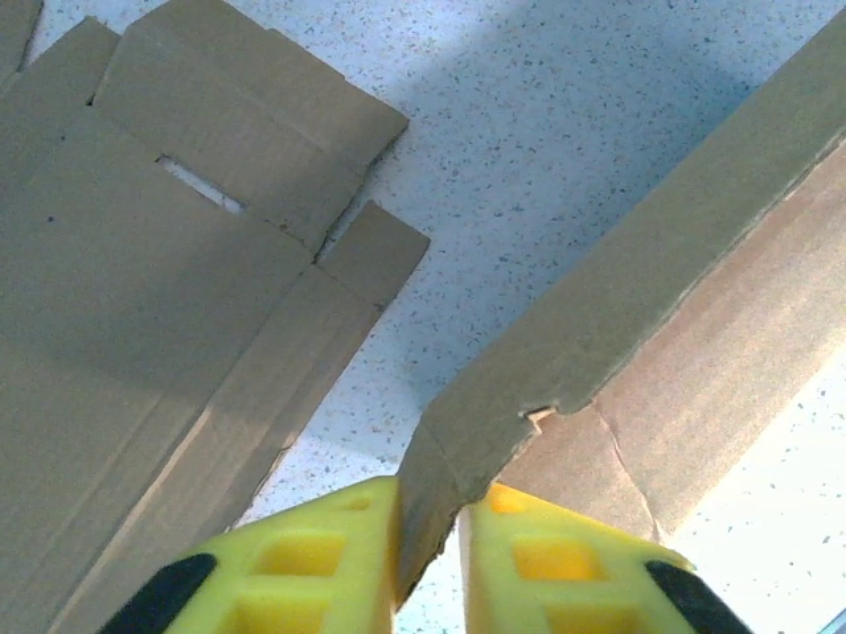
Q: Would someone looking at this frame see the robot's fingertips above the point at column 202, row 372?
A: no
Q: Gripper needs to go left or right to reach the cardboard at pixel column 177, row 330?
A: left
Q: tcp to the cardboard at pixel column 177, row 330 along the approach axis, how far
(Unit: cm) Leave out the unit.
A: 17.9
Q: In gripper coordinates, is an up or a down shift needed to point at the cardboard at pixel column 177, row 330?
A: down
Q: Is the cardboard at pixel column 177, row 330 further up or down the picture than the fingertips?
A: up
